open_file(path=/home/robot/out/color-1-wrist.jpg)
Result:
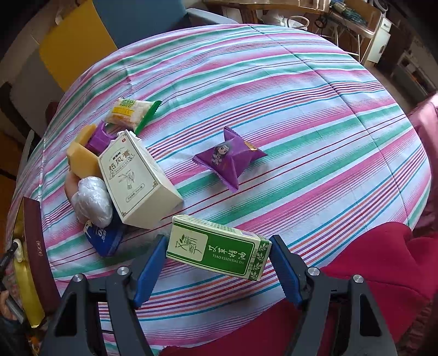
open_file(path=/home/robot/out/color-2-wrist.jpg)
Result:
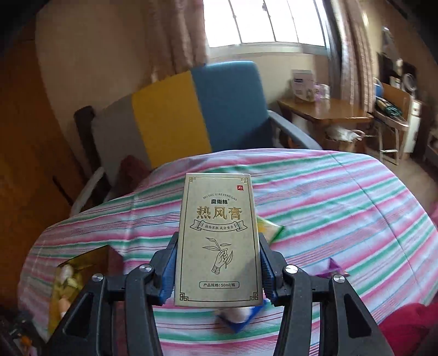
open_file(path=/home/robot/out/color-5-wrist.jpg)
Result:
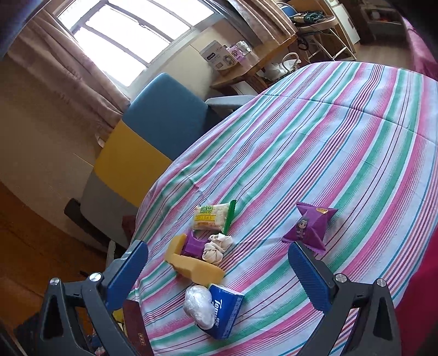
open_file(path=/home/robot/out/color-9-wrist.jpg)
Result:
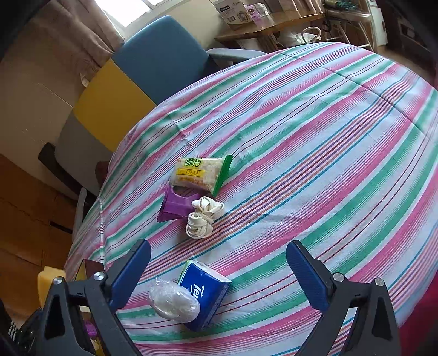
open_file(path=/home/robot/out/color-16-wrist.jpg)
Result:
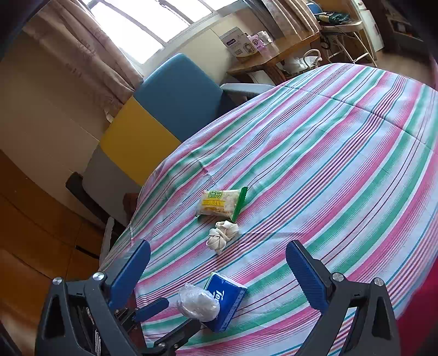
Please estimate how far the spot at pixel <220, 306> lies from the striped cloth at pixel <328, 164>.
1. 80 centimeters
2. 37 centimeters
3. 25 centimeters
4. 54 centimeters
3.
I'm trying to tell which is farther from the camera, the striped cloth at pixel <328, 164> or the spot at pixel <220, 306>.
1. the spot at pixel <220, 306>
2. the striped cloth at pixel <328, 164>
2.
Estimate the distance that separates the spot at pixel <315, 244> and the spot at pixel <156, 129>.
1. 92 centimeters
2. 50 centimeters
1.
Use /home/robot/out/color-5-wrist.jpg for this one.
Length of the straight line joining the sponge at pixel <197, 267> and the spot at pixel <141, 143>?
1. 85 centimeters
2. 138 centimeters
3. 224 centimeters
1.
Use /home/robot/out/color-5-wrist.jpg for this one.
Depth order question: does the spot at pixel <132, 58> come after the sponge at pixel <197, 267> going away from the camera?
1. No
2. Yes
2.
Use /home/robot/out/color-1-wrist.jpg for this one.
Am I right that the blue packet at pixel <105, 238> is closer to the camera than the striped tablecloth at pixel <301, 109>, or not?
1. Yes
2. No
1.
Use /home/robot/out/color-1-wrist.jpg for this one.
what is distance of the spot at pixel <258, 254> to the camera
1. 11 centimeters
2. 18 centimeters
1.
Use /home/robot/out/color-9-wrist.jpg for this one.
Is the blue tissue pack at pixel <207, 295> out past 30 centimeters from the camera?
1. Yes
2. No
2.
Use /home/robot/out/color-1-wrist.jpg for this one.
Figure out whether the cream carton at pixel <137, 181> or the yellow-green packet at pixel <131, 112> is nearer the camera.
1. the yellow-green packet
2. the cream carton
2.
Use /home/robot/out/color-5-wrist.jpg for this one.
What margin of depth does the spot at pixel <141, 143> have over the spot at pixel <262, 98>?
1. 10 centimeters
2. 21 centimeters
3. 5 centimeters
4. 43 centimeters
4.
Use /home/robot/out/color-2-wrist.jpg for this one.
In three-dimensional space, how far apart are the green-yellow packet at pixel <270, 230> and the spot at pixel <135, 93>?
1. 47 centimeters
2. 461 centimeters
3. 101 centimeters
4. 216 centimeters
3.
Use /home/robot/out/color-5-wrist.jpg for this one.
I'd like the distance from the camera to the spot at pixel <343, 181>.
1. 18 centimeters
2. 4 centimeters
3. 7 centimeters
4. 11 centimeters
1.
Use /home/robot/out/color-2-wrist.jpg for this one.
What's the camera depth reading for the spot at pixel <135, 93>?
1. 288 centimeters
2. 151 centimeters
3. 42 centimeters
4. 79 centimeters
4.
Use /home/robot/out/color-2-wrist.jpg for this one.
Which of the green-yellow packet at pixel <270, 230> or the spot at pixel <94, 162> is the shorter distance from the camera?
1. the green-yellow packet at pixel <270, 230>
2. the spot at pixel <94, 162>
1.
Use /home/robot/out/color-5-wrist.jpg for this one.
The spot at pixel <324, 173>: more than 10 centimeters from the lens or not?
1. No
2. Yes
2.
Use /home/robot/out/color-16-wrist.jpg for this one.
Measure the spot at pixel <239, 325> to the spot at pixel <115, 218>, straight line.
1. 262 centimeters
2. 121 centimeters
2.
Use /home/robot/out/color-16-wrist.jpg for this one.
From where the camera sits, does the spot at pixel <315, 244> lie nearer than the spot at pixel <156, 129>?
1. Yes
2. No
1.
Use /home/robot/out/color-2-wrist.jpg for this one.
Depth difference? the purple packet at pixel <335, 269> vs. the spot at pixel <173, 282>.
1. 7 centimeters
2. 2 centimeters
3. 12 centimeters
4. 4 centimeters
3.
